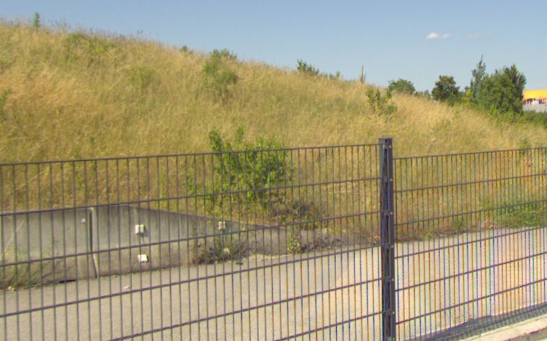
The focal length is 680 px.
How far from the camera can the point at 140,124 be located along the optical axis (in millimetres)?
14490

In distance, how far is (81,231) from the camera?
806cm

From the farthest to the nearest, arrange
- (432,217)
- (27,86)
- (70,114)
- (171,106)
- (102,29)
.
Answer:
(102,29)
(171,106)
(27,86)
(70,114)
(432,217)

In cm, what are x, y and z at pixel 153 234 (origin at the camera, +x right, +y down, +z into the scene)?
(-146, 74, 863)

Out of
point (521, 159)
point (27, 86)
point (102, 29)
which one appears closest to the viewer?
point (27, 86)

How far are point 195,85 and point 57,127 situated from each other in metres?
7.42

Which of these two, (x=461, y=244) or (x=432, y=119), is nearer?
(x=461, y=244)

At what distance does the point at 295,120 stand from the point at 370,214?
8.06m

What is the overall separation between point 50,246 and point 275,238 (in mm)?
3058

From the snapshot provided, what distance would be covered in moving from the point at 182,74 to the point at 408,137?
24.1ft

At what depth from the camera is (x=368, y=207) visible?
1201cm

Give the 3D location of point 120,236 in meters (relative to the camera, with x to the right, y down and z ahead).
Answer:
(-1.81, 0.75, 8.34)

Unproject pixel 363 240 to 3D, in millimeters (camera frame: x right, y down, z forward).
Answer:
(1381, 1028, 10417)

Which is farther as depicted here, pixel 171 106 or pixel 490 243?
pixel 171 106

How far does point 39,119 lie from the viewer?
13719 millimetres

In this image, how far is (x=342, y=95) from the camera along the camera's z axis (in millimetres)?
24665

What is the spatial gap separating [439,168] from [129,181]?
905 cm

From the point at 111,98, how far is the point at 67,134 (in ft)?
8.69

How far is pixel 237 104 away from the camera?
62.0 ft

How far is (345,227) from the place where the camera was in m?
10.7

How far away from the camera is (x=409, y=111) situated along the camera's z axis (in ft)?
74.4

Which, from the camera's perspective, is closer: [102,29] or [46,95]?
[46,95]

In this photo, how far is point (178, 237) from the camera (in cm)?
879
